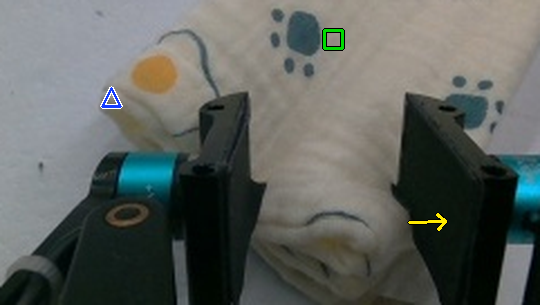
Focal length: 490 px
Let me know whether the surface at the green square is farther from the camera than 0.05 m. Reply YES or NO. YES
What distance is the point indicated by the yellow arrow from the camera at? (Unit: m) About 0.078 m from the camera.
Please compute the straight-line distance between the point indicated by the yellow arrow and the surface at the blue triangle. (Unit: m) I'd say 0.067 m.
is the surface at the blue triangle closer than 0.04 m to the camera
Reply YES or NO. NO
